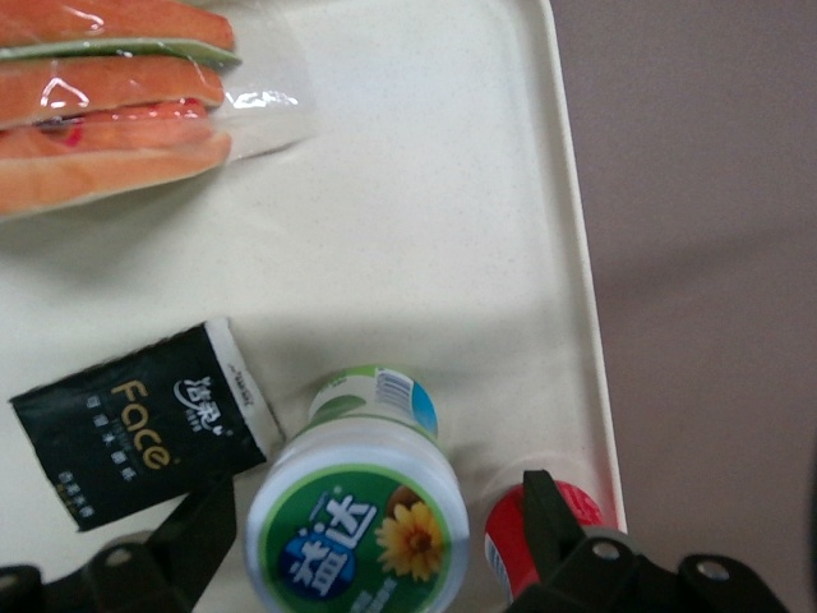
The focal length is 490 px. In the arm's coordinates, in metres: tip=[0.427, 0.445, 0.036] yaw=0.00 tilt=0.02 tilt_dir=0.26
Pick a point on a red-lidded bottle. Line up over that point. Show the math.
Red-lidded bottle: at (511, 543)
Where the gripper would land: (383, 476)
Offset right in the image ≈ 0.045 m
Offset up in the image ≈ -0.037 m
Image right, in the arm's axes = (cos(yaw), sin(yaw)) = (cos(0.00), sin(0.00)) = (1.000, 0.000)
Image up, in the arm's axes = (-sin(yaw), cos(yaw)) = (0.000, 1.000)
Move = offset right × image right + offset up × image up = 0.045 × (1.000, 0.000) + (-0.037) × (0.000, 1.000) = (0.045, -0.037) m
Target = tip + move = (0.427, 0.445) + (0.045, -0.037) = (0.472, 0.408) m
Distance to move = √(0.045² + (-0.037)²) = 0.058 m
Lined up before moving (within 0.02 m)? 0.058 ≥ 0.02, so no
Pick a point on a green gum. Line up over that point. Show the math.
Green gum: at (364, 517)
Where the gripper would land: (383, 476)
Offset right in the image ≈ -0.001 m
Offset up in the image ≈ 0.010 m (as if seen from straight overhead; perspective puts the point's pixel below the landing spot)
Image right, in the arm's axes = (cos(yaw), sin(yaw)) = (cos(0.00), sin(0.00)) = (1.000, 0.000)
Image up, in the arm's axes = (-sin(yaw), cos(yaw)) = (0.000, 1.000)
Move = offset right × image right + offset up × image up = -0.001 × (1.000, 0.000) + 0.010 × (0.000, 1.000) = (-0.001, 0.010) m
Target = tip + move = (0.427, 0.445) + (-0.001, 0.010) = (0.426, 0.455) m
Distance to move = √((-0.001)² + 0.010²) = 0.010 m
Lined up before moving (within 0.02 m)? 0.010 < 0.02, so yes
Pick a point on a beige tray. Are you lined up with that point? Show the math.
Beige tray: at (421, 217)
Where the gripper would land: (383, 476)
Offset right in the image ≈ 0.016 m
Offset up in the image ≈ 0.082 m
Image right, in the arm's axes = (cos(yaw), sin(yaw)) = (cos(0.00), sin(0.00)) = (1.000, 0.000)
Image up, in the arm's axes = (-sin(yaw), cos(yaw)) = (0.000, 1.000)
Move = offset right × image right + offset up × image up = 0.016 × (1.000, 0.000) + 0.082 × (0.000, 1.000) = (0.016, 0.082) m
Target = tip + move = (0.427, 0.445) + (0.016, 0.082) = (0.443, 0.527) m
Distance to move = √(0.016² + 0.082²) = 0.084 m
Lined up (within 0.02 m)? 0.084 ≥ 0.02, so no
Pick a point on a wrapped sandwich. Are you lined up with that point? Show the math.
Wrapped sandwich: at (110, 96)
Where the gripper would land: (383, 476)
Offset right in the image ≈ -0.066 m
Offset up in the image ≈ 0.112 m
Image right, in the arm's axes = (cos(yaw), sin(yaw)) = (cos(0.00), sin(0.00)) = (1.000, 0.000)
Image up, in the arm's axes = (-sin(yaw), cos(yaw)) = (0.000, 1.000)
Move = offset right × image right + offset up × image up = -0.066 × (1.000, 0.000) + 0.112 × (0.000, 1.000) = (-0.066, 0.112) m
Target = tip + move = (0.427, 0.445) + (-0.066, 0.112) = (0.361, 0.557) m
Distance to move = √((-0.066)² + 0.112²) = 0.130 m
Lined up (within 0.02 m)? 0.130 ≥ 0.02, so no
